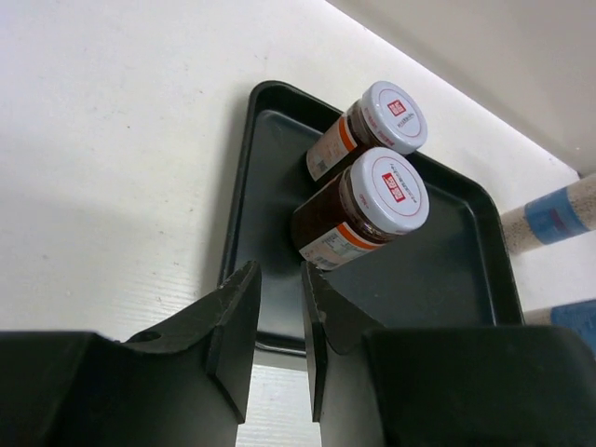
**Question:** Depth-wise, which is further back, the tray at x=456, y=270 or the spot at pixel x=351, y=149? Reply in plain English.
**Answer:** The tray at x=456, y=270, I'd say.

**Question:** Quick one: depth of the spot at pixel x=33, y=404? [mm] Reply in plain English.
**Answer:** It's 30 mm away.

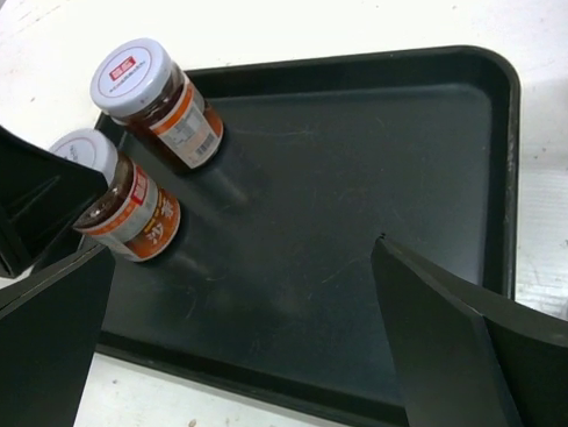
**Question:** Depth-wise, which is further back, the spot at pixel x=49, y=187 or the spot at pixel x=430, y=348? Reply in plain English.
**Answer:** The spot at pixel x=49, y=187, I'd say.

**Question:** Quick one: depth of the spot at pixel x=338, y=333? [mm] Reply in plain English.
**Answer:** It's 277 mm away.

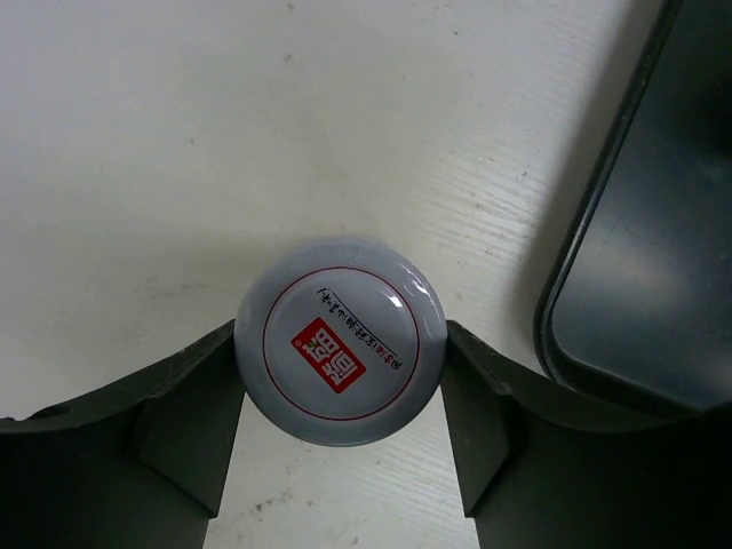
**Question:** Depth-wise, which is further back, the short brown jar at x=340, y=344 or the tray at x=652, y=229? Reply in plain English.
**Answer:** The tray, I'd say.

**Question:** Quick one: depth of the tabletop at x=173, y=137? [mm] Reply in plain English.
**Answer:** It's 221 mm away.

